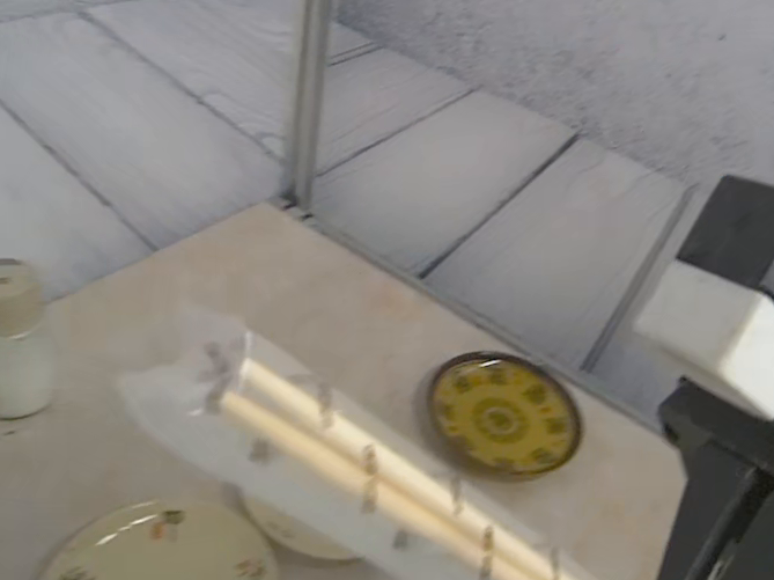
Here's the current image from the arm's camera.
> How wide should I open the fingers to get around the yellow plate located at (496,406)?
Around 14.5 centimeters
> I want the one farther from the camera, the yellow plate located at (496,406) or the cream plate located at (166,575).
The yellow plate
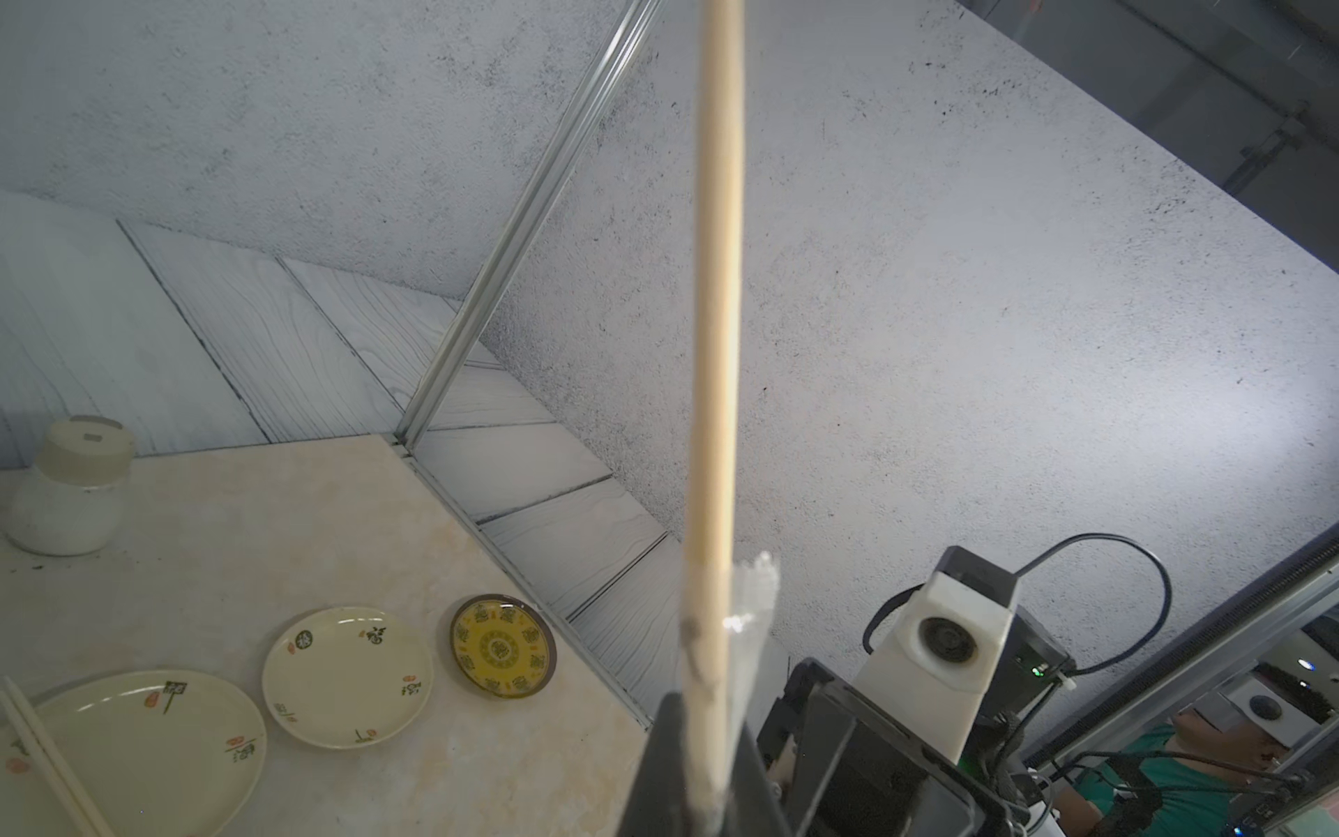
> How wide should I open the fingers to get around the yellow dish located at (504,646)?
Around 14.8 centimeters
